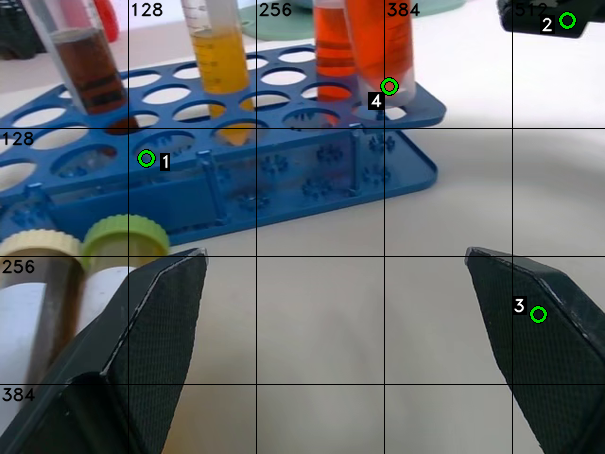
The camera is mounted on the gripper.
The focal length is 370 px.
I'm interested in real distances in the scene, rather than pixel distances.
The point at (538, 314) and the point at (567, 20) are 122 millimeters apart.
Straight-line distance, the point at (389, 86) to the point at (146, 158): 118 millimeters.
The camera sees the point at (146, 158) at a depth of 172 millimeters.
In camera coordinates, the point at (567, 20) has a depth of 134 millimeters.
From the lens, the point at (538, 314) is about 72 millimeters away.
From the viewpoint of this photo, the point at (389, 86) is 177 millimeters away.
